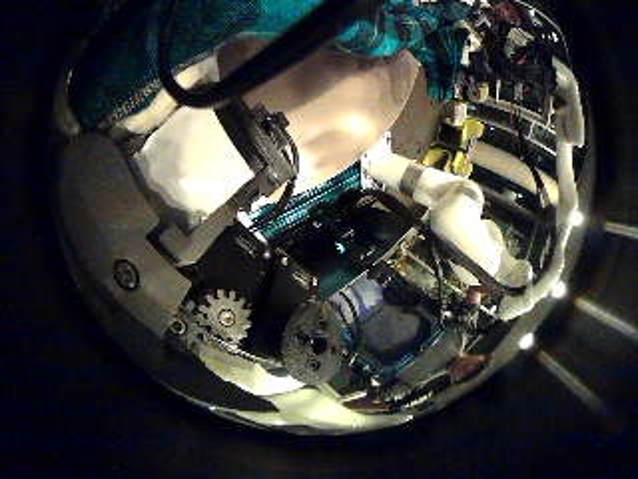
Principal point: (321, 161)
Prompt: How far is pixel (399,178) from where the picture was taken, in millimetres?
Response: 355 millimetres.

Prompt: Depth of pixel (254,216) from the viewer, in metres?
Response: 0.309 metres.

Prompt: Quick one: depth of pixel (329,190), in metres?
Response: 0.409 metres.

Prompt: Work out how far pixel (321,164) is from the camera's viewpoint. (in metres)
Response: 0.284 metres.

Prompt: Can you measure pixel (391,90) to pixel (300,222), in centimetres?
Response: 41.0 centimetres.

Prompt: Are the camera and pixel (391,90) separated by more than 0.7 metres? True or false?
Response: False.

